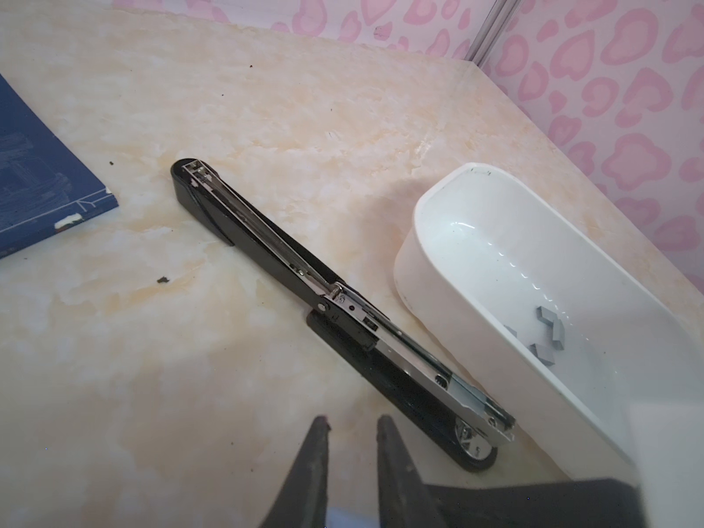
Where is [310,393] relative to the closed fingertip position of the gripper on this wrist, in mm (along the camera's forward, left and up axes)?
(92, 25, -25)

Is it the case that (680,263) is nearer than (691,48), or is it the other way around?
(691,48)

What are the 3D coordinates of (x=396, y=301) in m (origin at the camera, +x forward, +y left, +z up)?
(0.245, -0.036, -0.029)

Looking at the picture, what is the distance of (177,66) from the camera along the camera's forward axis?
1.014ft

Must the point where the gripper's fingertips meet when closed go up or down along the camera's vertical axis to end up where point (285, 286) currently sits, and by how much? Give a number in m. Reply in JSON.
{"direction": "up", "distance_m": 0.036}

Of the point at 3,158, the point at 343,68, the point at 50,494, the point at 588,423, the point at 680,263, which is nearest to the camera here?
the point at 50,494

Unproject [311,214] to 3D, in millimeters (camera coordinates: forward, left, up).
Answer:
(263, 37, 42)

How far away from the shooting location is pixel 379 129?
0.376 meters

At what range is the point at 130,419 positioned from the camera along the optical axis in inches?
5.93

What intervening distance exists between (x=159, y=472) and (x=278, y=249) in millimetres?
127

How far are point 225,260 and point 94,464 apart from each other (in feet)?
0.399

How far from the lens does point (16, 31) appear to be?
26.0 cm

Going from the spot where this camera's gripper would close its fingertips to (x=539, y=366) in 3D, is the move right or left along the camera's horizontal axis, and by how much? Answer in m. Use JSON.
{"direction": "right", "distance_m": 0.108}

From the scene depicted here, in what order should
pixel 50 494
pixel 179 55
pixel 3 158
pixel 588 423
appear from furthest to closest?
pixel 179 55
pixel 3 158
pixel 588 423
pixel 50 494

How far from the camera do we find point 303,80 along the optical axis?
376 mm

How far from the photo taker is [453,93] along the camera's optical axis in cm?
51.7

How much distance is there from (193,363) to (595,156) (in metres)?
0.711

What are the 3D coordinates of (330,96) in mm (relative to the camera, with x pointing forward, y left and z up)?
(377, 28, 200)

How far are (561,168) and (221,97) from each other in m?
0.532

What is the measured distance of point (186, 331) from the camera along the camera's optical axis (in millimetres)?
181

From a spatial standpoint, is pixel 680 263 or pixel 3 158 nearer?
pixel 3 158

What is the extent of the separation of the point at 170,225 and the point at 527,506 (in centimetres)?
24.3

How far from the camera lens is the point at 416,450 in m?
0.189

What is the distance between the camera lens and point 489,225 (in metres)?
0.307

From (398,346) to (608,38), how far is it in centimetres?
65.8

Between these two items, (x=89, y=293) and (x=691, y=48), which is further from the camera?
(x=691, y=48)

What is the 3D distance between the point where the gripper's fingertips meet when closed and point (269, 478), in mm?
94
